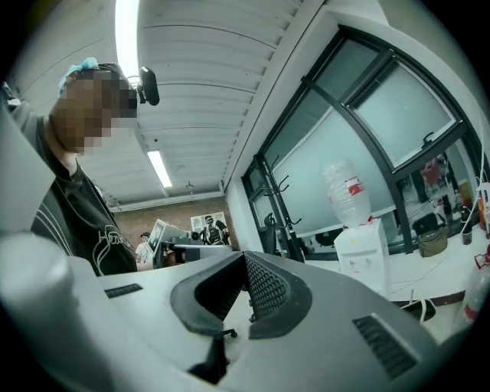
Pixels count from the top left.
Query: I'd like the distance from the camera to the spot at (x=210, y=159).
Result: 2.66 m
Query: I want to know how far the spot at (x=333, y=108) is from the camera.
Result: 0.93 m
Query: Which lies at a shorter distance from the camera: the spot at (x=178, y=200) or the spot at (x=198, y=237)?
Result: The spot at (x=198, y=237)
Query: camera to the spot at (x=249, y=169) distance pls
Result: 2.96 m
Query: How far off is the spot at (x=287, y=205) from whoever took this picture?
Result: 1.95 m
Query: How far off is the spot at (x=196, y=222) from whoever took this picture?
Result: 3.23 m
